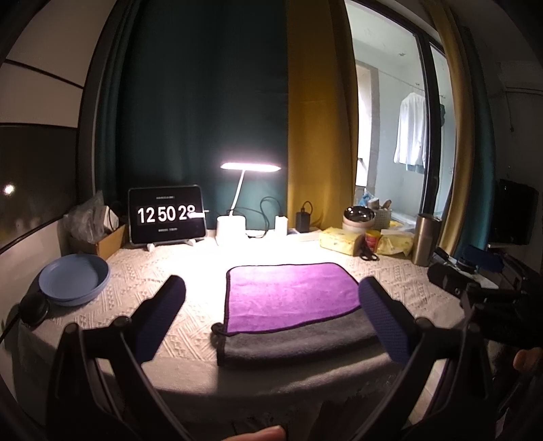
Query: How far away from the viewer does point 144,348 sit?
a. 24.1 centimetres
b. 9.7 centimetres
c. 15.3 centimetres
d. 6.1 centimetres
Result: d.
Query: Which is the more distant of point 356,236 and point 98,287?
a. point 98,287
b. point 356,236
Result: b.
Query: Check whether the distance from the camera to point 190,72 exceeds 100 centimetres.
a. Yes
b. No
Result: b.
